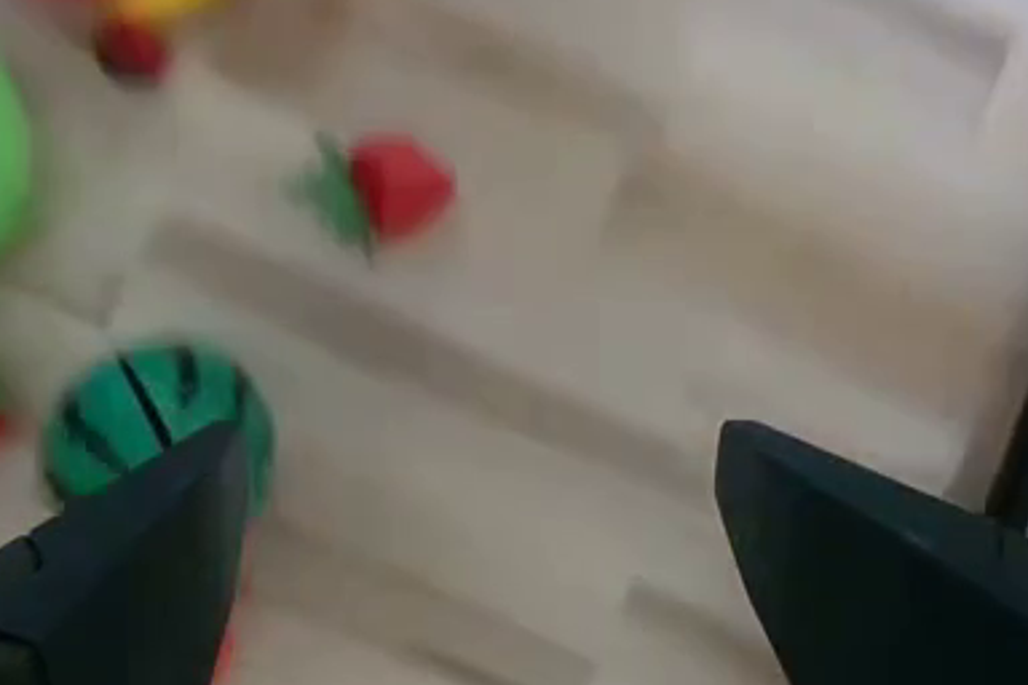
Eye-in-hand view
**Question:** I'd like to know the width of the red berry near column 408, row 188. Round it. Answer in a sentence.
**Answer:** The breadth of the red berry near column 408, row 188 is about 0.03m.

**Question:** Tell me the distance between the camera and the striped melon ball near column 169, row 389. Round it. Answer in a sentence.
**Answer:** Measured from the camera, the striped melon ball near column 169, row 389 is 0.22m away.

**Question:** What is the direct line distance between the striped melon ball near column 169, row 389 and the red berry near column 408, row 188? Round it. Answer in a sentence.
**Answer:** Taking depth into account, the striped melon ball near column 169, row 389 and the red berry near column 408, row 188 are 0.09m apart.

